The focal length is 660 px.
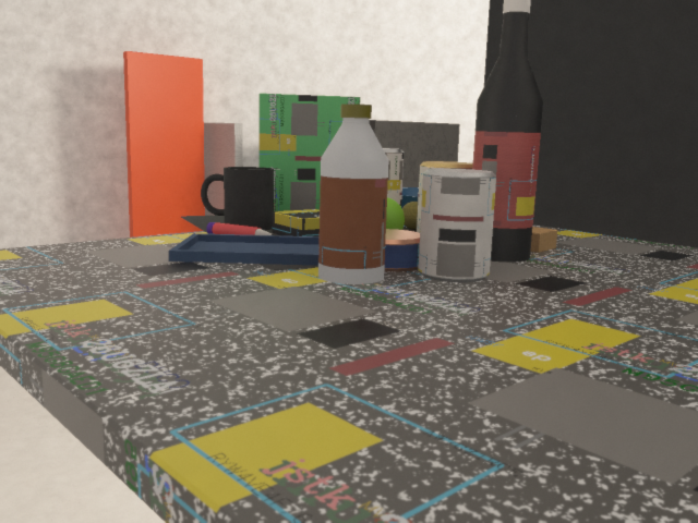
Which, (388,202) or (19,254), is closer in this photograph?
(19,254)

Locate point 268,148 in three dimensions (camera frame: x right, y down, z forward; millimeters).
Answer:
(-122, -172, 1015)

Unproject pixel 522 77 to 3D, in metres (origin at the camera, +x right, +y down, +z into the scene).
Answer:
(0.197, -0.208, 0.752)

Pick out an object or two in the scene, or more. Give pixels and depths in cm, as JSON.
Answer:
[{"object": "can", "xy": [456, 224], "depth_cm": 65.4}, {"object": "marker", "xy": [235, 229], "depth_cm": 88.0}, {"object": "mug", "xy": [243, 196], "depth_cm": 94.5}]

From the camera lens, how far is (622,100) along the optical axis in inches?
44.66

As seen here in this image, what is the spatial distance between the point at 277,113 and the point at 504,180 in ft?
1.30

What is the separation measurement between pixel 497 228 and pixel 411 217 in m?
0.24

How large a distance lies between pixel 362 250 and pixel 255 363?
9.59 inches

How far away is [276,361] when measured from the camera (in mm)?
428

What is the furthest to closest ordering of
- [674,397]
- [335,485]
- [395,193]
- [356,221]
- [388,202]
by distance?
[395,193], [388,202], [356,221], [674,397], [335,485]

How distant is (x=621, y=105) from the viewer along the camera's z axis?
1137 mm

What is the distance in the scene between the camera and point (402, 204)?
1059 mm

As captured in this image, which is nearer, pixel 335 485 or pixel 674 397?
pixel 335 485

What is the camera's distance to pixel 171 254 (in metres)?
0.73

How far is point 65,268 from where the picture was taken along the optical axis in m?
0.68

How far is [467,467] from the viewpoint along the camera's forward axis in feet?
0.98

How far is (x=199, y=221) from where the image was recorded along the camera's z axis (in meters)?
1.03

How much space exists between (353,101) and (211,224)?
0.982 ft
